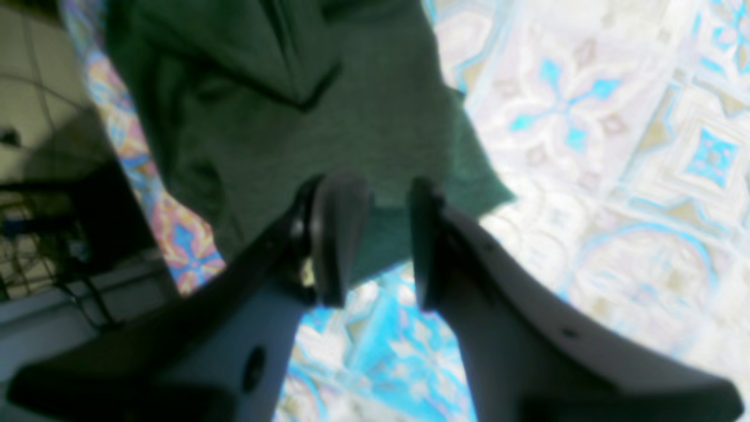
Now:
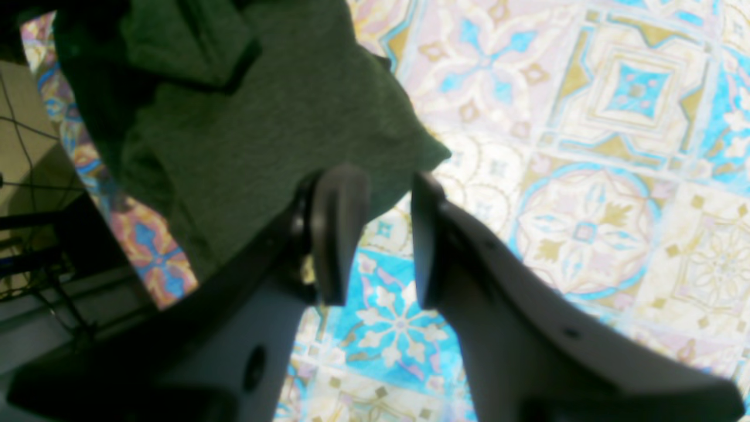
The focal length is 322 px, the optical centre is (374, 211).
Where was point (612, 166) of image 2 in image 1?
[681, 232]
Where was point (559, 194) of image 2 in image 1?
[620, 253]
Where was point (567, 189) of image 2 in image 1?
[630, 248]
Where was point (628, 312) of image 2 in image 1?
hidden
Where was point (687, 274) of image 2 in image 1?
[741, 350]
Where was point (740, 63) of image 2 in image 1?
out of view
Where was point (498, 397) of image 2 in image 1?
on the gripper
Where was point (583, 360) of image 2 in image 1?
on the gripper
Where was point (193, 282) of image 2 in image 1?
hidden
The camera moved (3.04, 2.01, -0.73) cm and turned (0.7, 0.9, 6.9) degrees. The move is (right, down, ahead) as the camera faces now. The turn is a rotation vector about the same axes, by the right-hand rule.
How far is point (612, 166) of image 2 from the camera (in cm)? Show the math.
In image 1: (681, 232)
Lens distortion: small
With the camera's turn undone = (681, 232) rotated by (-0.7, -0.9, -6.9) degrees = (672, 199)
Disparity in x = 672 − 612 = 60 px
Pixels from centre = 672 − 374 = 298 px
Depth = (focal length × move right − pixels from centre × move ahead) ÷ disparity = (322 × 3.04 − 298 × (-0.73)) ÷ 60 = (978.88 − (-217.54)) ÷ 60 = 1196.42 ÷ 60 = 19.9 cm
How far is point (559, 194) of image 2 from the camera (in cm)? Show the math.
In image 1: (620, 253)
Lens distortion: small
With the camera's turn undone = (620, 253) rotated by (-0.7, -0.9, -6.9) degrees = (616, 227)
Disparity in x = 616 − 559 = 57 px
Pixels from centre = 616 − 374 = 242 px
Depth = (focal length × move right − pixels from centre × move ahead) ÷ disparity = (322 × 3.04 − 242 × (-0.73)) ÷ 57 = (978.88 − (-176.66)) ÷ 57 = 1155.54 ÷ 57 = 20.3 cm
